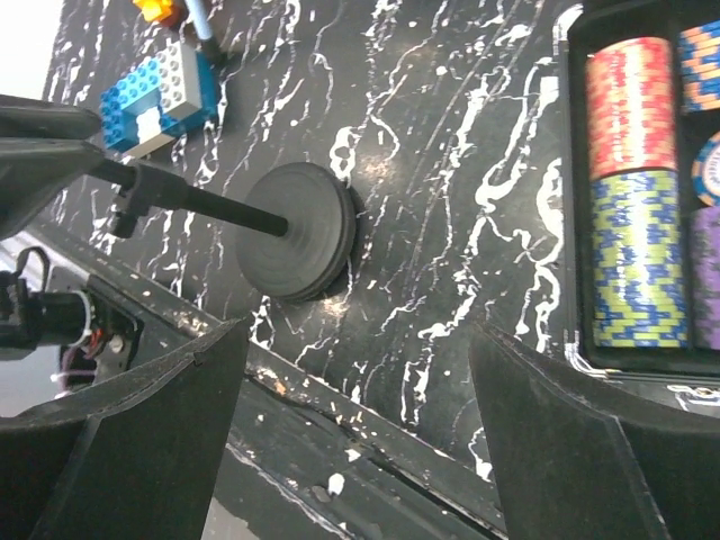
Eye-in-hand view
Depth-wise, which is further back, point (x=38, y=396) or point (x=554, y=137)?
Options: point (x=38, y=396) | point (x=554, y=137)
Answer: point (x=38, y=396)
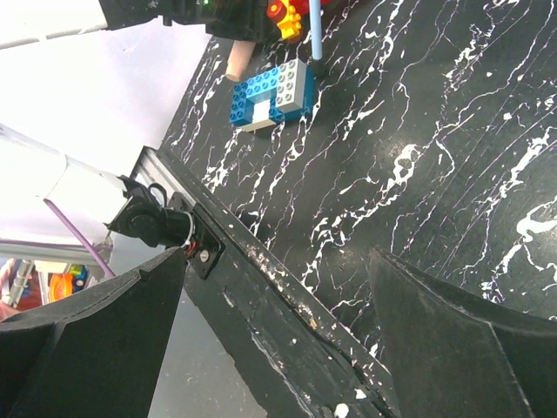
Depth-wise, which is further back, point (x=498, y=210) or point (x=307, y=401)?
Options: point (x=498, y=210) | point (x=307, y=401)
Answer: point (x=307, y=401)
